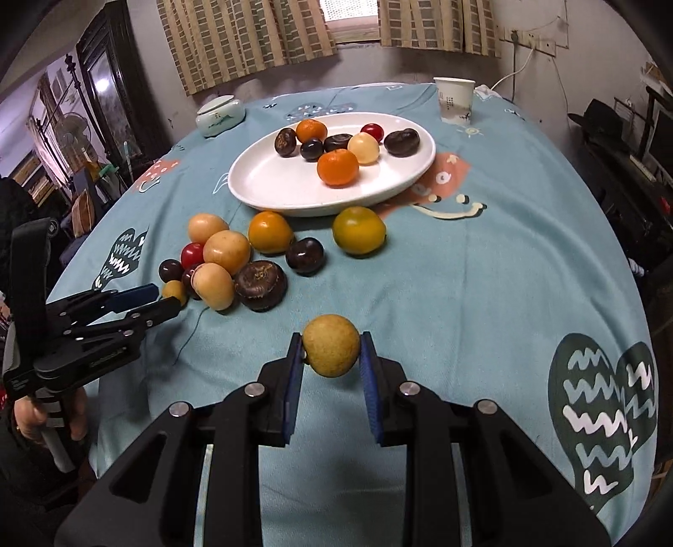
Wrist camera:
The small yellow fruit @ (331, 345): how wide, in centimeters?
Around 2.5 centimeters, I'd say.
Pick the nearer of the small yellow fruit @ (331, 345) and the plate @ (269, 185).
The small yellow fruit is nearer the lens.
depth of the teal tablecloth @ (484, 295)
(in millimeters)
It's 166 millimeters away.
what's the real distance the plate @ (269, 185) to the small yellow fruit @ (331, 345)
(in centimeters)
Just about 25.5 centimeters.
